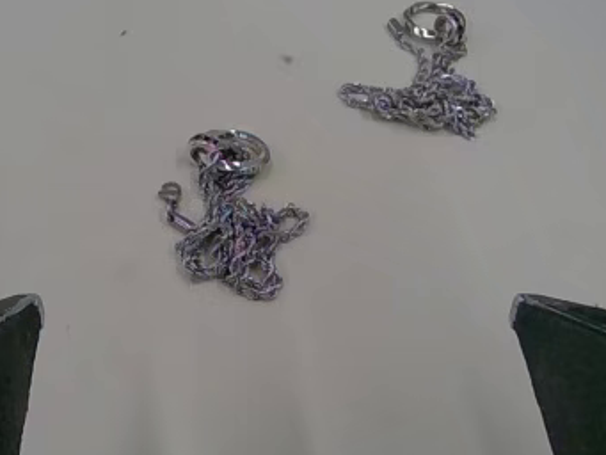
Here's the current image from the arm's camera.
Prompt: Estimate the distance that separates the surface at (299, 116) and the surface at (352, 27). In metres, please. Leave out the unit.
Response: 0.045

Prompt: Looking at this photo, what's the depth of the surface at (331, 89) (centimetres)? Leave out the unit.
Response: 21.5

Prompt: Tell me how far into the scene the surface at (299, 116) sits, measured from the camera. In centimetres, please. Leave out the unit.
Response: 20.7

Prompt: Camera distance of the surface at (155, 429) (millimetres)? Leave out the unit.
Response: 147

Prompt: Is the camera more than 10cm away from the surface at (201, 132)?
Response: Yes.

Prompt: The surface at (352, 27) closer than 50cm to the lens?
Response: Yes.

